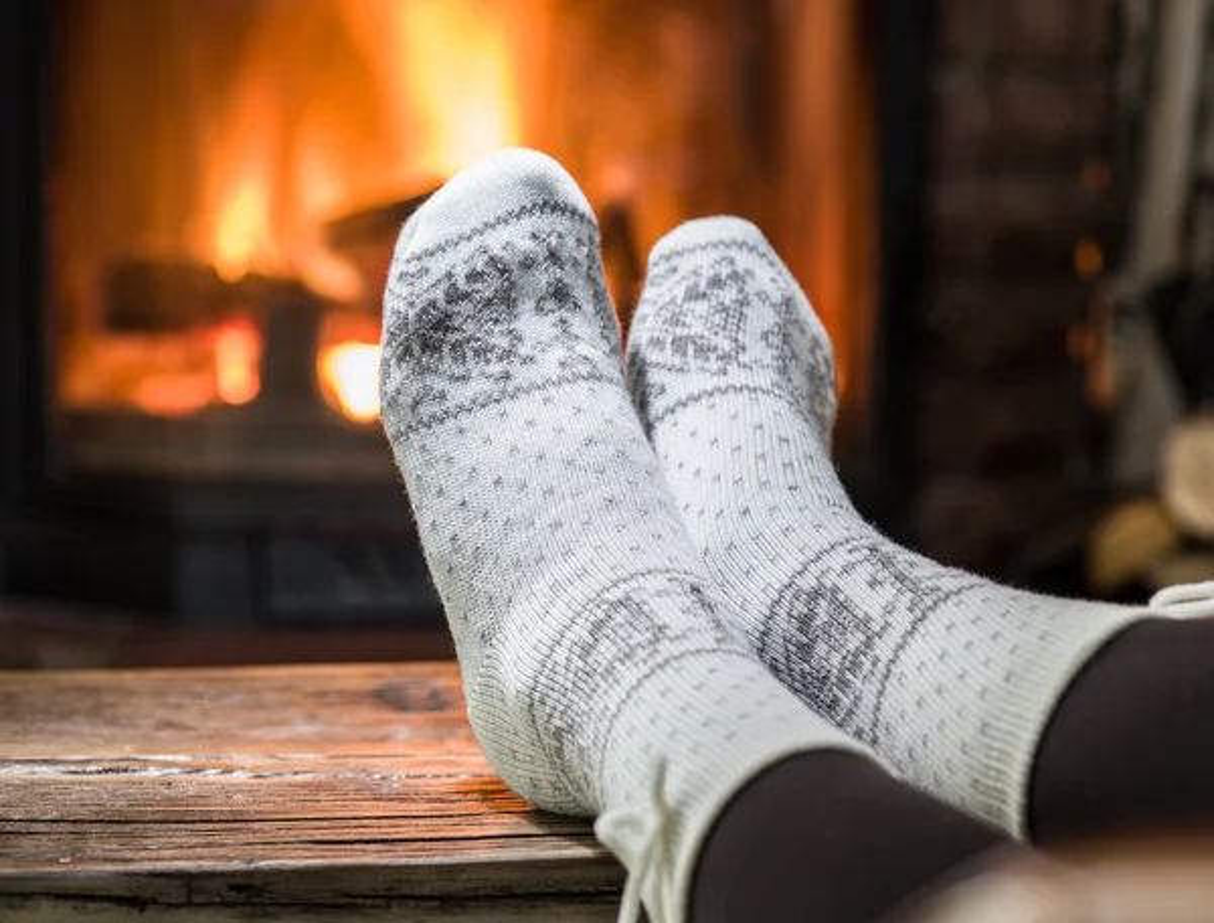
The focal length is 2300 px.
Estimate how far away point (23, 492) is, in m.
1.889
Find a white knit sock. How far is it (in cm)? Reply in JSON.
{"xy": [563, 535], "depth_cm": 105.0}
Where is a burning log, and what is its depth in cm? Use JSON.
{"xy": [162, 296], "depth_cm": 189.3}
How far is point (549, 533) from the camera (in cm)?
105.4
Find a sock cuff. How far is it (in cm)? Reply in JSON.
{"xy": [1038, 707], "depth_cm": 89.7}
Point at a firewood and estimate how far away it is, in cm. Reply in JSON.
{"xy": [1130, 545], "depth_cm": 190.3}
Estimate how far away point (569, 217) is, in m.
1.211
